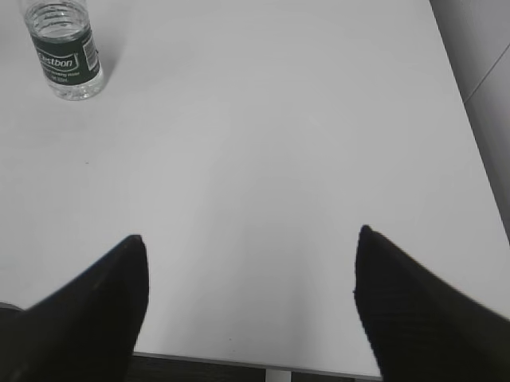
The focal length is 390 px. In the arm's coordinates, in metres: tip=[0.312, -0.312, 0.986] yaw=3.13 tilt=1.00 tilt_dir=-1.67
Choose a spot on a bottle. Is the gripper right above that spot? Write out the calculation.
Bottle: pixel (65, 50)
Going straight down, the gripper lands at: (207, 365)
Error right in the picture ≈ -0.164 m
Error up in the picture ≈ 0.290 m
Picture right, in the arm's axes = (cos(yaw), sin(yaw)) = (cos(3.13), sin(3.13)) = (-1.000, 0.012)
Picture up, in the arm's axes = (-sin(yaw), cos(yaw)) = (-0.012, -1.000)
Move = error right * picture right + error up * picture up = -0.164 * (-1.000, 0.012) + 0.290 * (-0.012, -1.000) = (0.161, -0.292) m
Goal = tip + move = (0.312, -0.312) + (0.161, -0.292) = (0.473, -0.604) m
Length of the move = sqrt(0.161^2 + (-0.292)^2) = 0.333 m
Lined up (within 0.02 m)? 0.333 >= 0.02, so no
